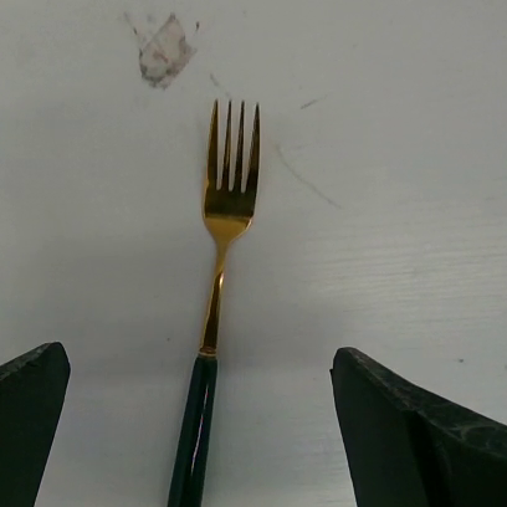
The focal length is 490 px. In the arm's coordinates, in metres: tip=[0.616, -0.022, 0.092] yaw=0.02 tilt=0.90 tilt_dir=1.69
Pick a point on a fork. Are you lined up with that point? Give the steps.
Fork: pixel (230, 199)
Where the gripper would land, going straight down: (221, 341)
Gap right in the image ~ 0.004 m
Gap up in the image ~ 0.063 m
Image right, in the arm's axes = (cos(yaw), sin(yaw)) = (cos(0.02), sin(0.02)) = (1.000, 0.020)
Image up, in the arm's axes = (-sin(yaw), cos(yaw)) = (-0.020, 1.000)
Move = gap right * image right + gap up * image up = 0.004 * (1.000, 0.020) + 0.063 * (-0.020, 1.000) = (0.003, 0.063) m
New position = tip + move = (0.616, -0.022) + (0.003, 0.063) = (0.619, 0.041) m
Length of the move = sqrt(0.003**2 + 0.063**2) = 0.063 m
Lined up (within 0.02 m)? 0.063 >= 0.02, so no
